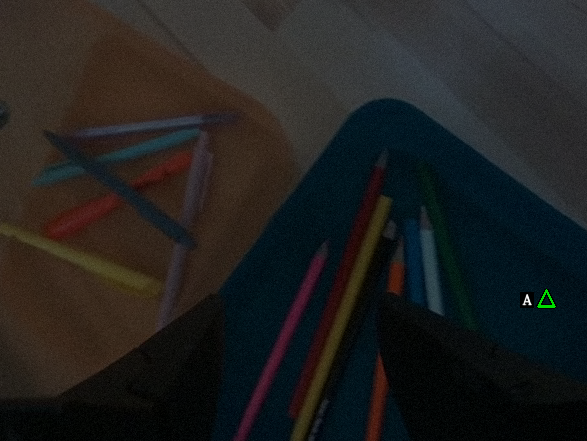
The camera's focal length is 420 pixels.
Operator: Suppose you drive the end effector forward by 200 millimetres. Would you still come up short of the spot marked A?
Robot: no
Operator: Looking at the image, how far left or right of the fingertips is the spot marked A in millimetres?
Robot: right by 138 millimetres
